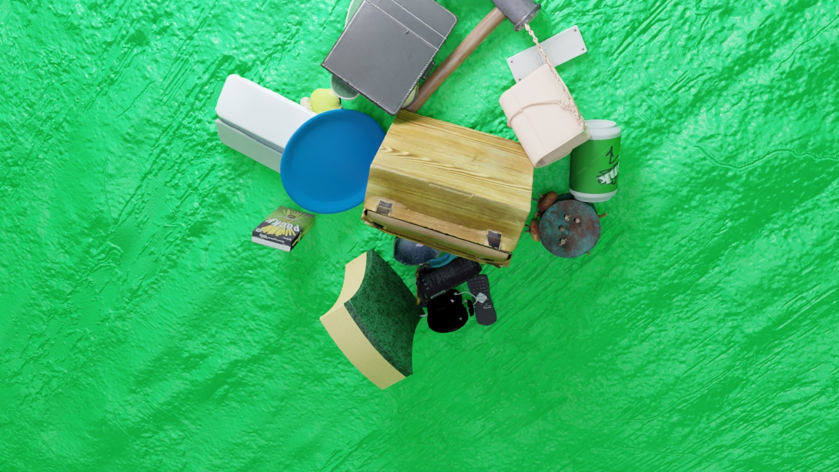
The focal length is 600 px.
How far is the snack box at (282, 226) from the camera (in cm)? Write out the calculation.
Endpoints: (251, 240), (314, 216)
True size ≈ 13.8 cm
Size in the image = √((314 - 251)² + (240 - 216)²) = 67 px
Distance from the camera = focal length · true size / size in the image = 600 · 13.8 / 67 = 123.6 cm
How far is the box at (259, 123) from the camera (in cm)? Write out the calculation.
Endpoints: (227, 77), (308, 120)
True size ≈ 18.2 cm
Size in the image = √((308 - 227)² + (120 - 77)²) = 92 px
Distance from the camera = focal length · true size / size in the image = 600 · 18.2 / 92 = 118.7 cm
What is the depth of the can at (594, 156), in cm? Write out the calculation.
Endpoints: (597, 119), (592, 202)
True size ≈ 15.5 cm
Size in the image = √((597 - 592)² + (202 - 119)²) = 83 px
Distance from the camera = focal length · true size / size in the image = 600 · 15.5 / 83 = 112.0 cm
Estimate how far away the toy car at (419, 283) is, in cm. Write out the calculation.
Endpoints: (426, 264), (418, 304)
True size ≈ 9.0 cm
Size in the image = √((426 - 418)² + (304 - 264)²) = 41 px
Distance from the camera = focal length · true size / size in the image = 600 · 9.0 / 41 = 131.7 cm
